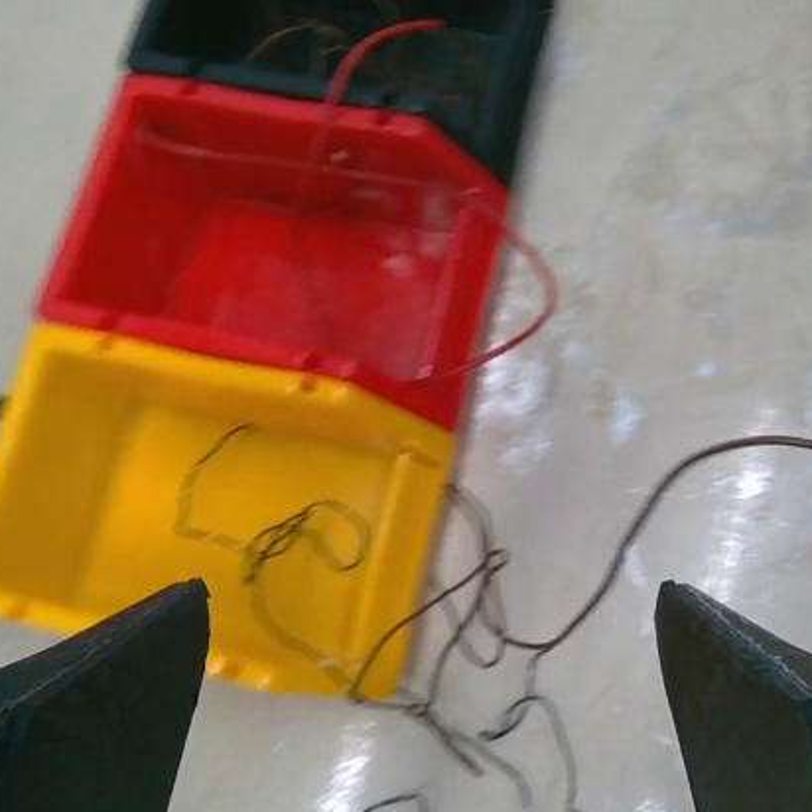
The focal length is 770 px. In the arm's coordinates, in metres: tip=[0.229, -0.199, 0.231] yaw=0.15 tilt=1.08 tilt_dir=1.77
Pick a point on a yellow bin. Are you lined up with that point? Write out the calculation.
Yellow bin: at (105, 472)
Spot straight below the gripper: (490, 638)
Gap right in the image: about -0.187 m
Gap up in the image: about 0.079 m
Image right, in the arm's axes = (cos(yaw), sin(yaw)) = (cos(0.15), sin(0.15)) = (0.989, 0.149)
Image up, in the arm's axes = (-sin(yaw), cos(yaw)) = (-0.149, 0.989)
Move = gap right * image right + gap up * image up = -0.187 * (0.989, 0.149) + 0.079 * (-0.149, 0.989) = (-0.197, 0.050) m
Target = tip + move = (0.229, -0.199) + (-0.197, 0.050) = (0.032, -0.149) m
Length of the move = sqrt((-0.197)^2 + 0.050^2) = 0.203 m
Lined up (within 0.02 m)? 0.203 >= 0.02, so no
